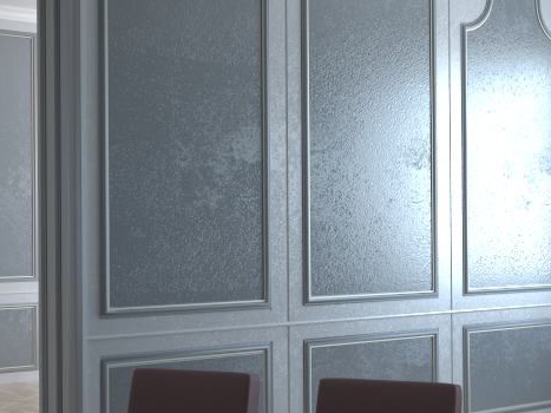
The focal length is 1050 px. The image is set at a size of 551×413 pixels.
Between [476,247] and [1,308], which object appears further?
[1,308]

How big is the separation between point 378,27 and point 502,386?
80.5 inches

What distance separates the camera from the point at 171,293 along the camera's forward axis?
4.51 m

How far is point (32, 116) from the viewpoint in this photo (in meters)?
8.01

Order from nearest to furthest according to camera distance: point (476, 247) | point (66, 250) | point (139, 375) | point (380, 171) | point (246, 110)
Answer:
1. point (139, 375)
2. point (66, 250)
3. point (246, 110)
4. point (380, 171)
5. point (476, 247)

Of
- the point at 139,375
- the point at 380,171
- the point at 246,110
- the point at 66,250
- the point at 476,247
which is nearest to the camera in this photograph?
the point at 139,375

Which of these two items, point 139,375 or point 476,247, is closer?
point 139,375

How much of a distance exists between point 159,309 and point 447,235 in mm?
1692

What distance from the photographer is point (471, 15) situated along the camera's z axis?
553 centimetres

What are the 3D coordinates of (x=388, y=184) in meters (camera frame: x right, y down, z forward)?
(0.56, -0.11, 5.18)

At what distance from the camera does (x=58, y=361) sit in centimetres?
432

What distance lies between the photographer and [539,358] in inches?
227

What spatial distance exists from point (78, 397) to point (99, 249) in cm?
60

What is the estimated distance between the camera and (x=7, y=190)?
7.90m

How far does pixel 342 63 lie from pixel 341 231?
81 cm

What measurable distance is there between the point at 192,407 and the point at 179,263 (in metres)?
1.17

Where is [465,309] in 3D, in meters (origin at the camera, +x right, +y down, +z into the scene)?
(1.00, 0.55, 5.45)

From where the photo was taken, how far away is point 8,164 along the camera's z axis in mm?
7901

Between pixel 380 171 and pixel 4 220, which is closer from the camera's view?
pixel 380 171

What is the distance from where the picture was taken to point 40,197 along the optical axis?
4.51m

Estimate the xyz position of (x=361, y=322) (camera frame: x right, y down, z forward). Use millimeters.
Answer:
(419, 566, 5068)

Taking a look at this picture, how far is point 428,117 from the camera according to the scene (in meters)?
5.34

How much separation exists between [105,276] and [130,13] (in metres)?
1.09
